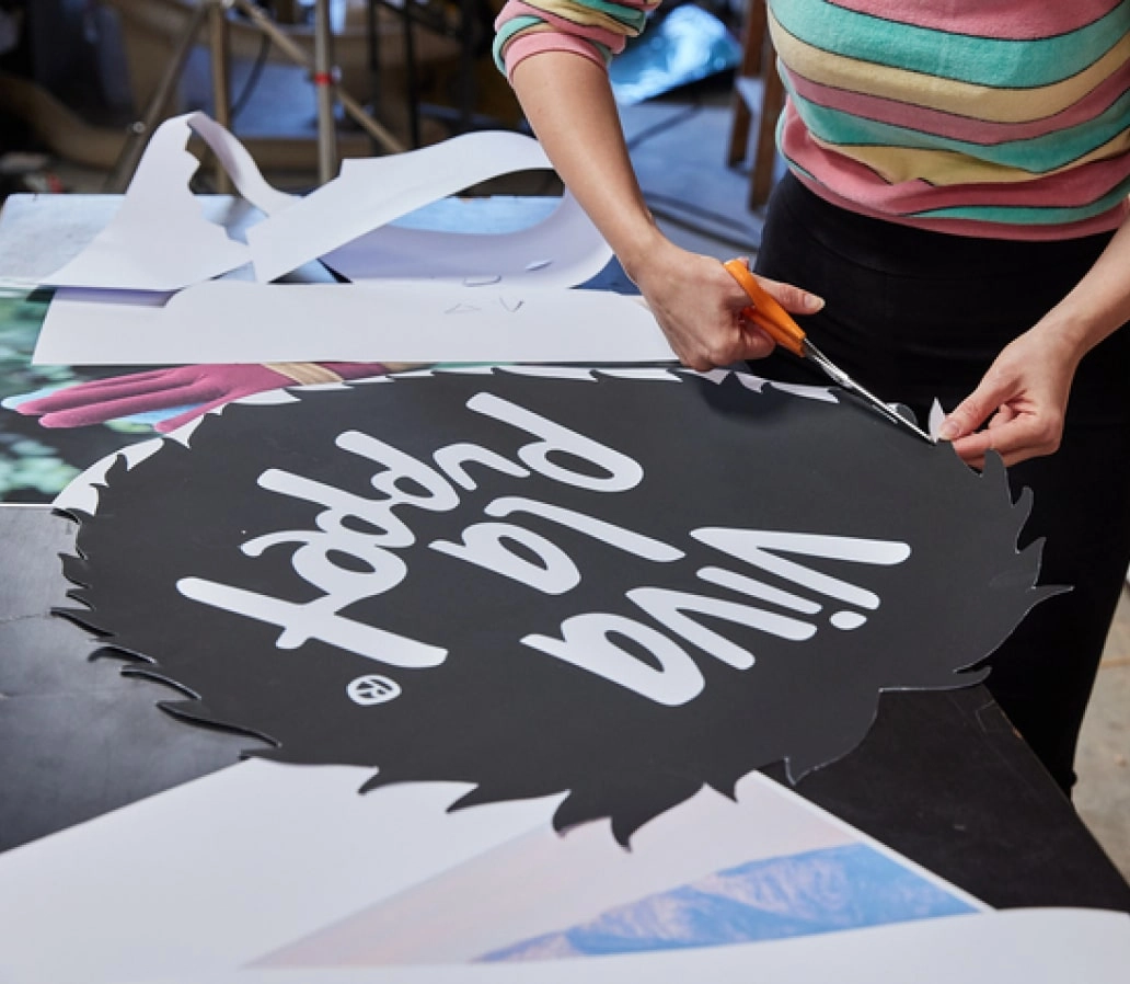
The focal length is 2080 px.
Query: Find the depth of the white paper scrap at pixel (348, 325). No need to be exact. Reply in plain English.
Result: Maybe 6 ft.
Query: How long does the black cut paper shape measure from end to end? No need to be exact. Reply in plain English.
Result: My estimate is 2 ft.
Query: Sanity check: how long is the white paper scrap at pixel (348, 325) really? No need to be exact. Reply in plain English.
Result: I'd say 2 ft.
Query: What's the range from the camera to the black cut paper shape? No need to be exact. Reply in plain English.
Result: Roughly 5 ft.
